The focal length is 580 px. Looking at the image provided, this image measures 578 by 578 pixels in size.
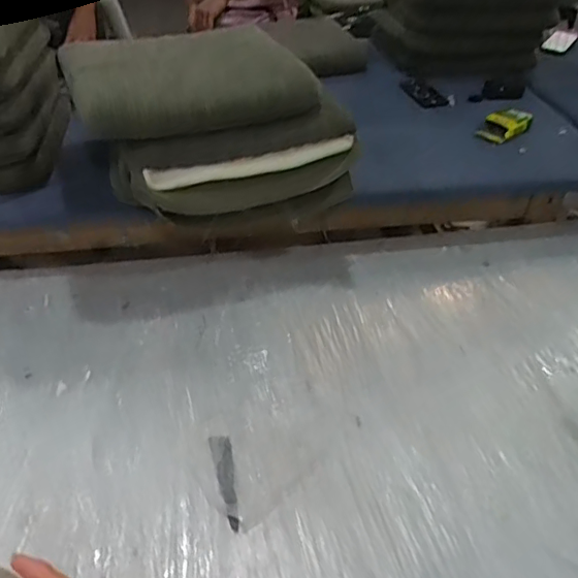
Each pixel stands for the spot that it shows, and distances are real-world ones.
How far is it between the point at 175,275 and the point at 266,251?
21.7cm

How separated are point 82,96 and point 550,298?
0.987 metres

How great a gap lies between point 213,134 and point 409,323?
1.692ft

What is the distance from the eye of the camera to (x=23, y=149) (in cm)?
115.5

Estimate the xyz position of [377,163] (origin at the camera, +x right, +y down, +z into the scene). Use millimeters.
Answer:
(296, -421, 1955)

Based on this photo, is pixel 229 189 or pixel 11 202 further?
pixel 11 202

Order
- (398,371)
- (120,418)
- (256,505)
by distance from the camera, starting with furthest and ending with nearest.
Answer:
(398,371), (120,418), (256,505)

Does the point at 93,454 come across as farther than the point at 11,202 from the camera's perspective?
No

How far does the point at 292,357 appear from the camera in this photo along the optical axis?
105.1 centimetres

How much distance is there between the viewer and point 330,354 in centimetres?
106.9

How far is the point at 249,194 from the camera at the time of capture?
3.653 ft

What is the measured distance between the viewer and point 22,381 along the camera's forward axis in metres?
1.005

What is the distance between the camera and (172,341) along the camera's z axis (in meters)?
1.084

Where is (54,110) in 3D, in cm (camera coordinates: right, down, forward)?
(-52.4, -39.7, 130.1)

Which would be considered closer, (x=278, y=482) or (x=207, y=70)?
(x=278, y=482)

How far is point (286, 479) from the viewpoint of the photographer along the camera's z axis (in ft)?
2.846

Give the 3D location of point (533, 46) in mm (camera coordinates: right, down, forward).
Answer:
(694, -689, 1658)

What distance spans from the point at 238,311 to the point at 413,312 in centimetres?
34.9

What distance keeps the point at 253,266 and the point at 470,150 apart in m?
0.696

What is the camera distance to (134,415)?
960mm

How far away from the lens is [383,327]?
1.137 metres

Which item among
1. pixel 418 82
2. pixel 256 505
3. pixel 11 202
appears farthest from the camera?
pixel 418 82

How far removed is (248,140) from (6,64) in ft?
1.542
